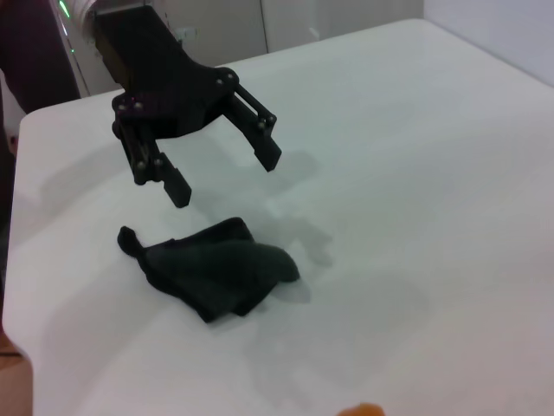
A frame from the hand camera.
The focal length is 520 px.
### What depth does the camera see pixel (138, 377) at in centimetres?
Its depth is about 35.2 cm.

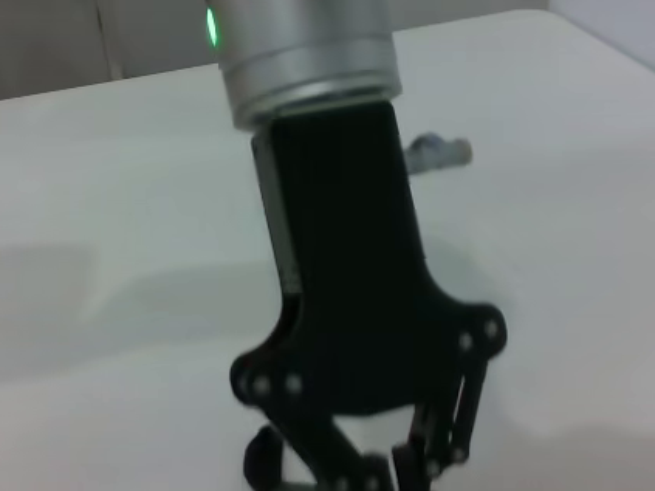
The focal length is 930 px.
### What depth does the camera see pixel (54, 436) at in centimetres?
Its depth is about 42.0 cm.

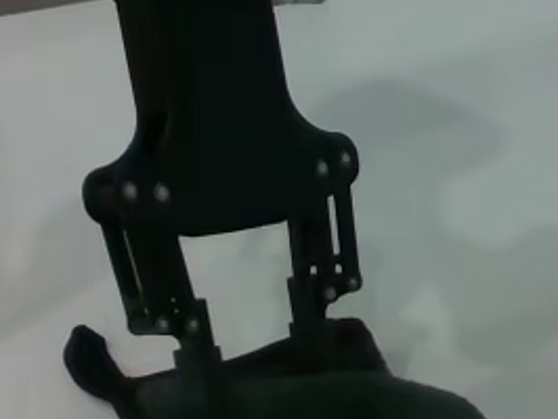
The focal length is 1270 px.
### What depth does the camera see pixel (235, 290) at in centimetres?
Its depth is about 50.5 cm.

